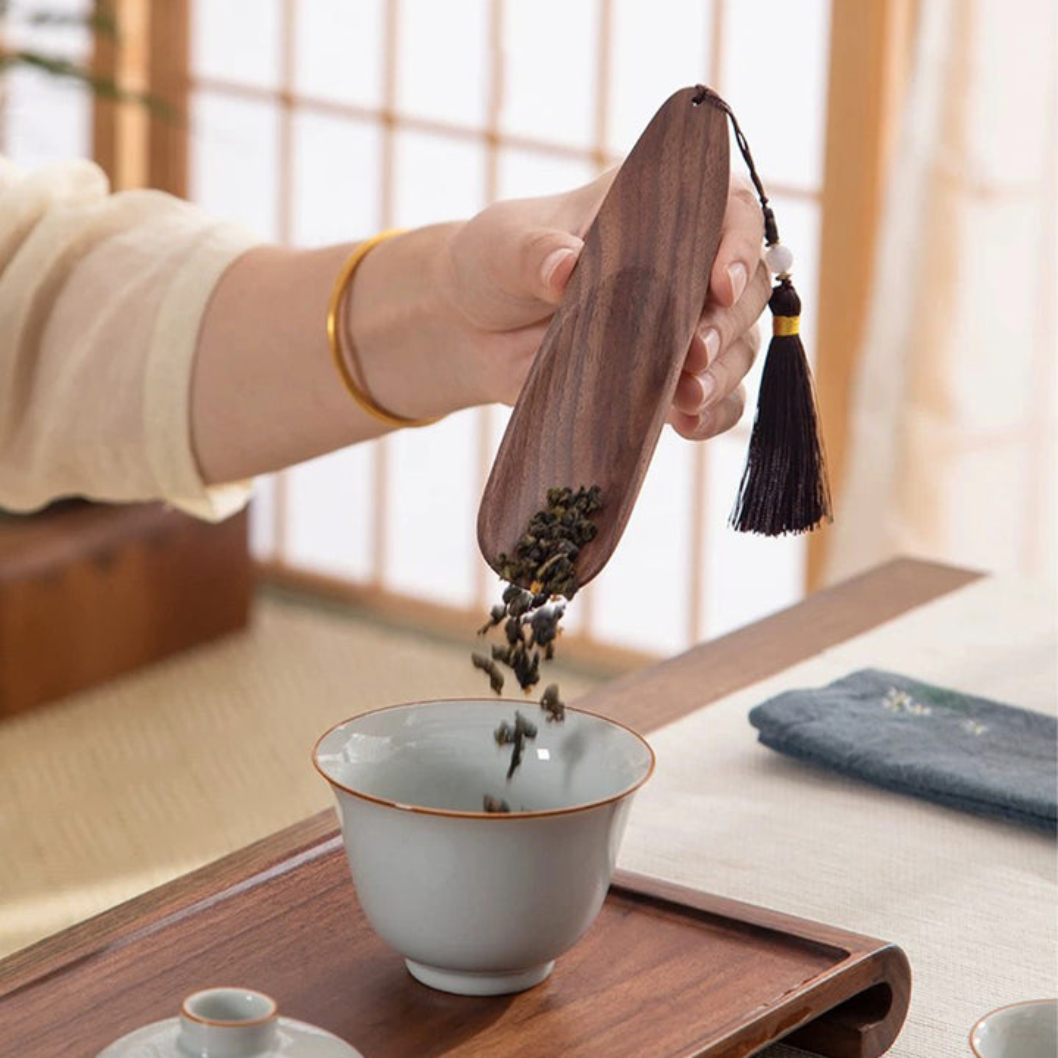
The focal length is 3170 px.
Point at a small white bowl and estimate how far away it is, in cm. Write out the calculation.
Position in the image: (475, 854)
Endpoints: (340, 810), (616, 857)
Apparent span = sqrt((616 - 340)^2 + (857 - 810)^2) = 280 px
True span: about 7.6 cm
Depth = focal length * true span / apparent span = 3170 * 7.6 / 280 = 86.0 cm
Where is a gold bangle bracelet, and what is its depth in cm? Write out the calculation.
Position in the image: (337, 344)
Endpoints: (348, 256), (375, 418)
Apparent span = sqrt((375 - 348)^2 + (418 - 256)^2) = 164 px
True span: about 6.1 cm
Depth = focal length * true span / apparent span = 3170 * 6.1 / 164 = 117.9 cm
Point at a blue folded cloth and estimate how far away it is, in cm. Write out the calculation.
Position in the image: (923, 742)
Endpoints: (756, 707), (1055, 775)
Apparent span = sqrt((1055 - 756)^2 + (775 - 707)^2) = 307 px
True span: about 10.6 cm
Depth = focal length * true span / apparent span = 3170 * 10.6 / 307 = 109.5 cm
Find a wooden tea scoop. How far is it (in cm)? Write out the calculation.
Position in the image: (619, 335)
Endpoints: (526, 587), (707, 97)
Apparent span = sqrt((707 - 526)^2 + (587 - 97)^2) = 522 px
True span: about 16.6 cm
Depth = focal length * true span / apparent span = 3170 * 16.6 / 522 = 100.8 cm
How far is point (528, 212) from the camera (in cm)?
108.9
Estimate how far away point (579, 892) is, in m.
0.86
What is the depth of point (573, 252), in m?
1.03
